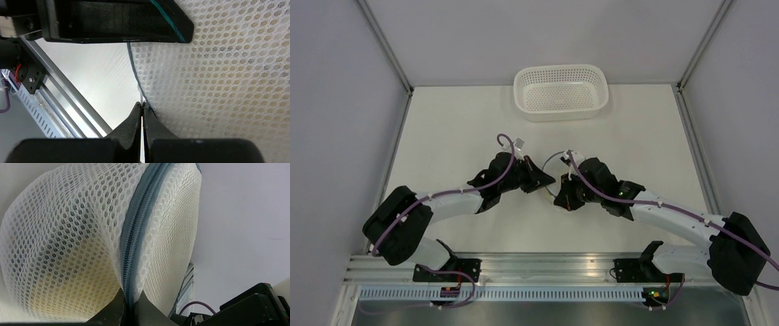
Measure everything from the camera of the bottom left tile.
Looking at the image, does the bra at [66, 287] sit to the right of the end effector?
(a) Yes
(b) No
b
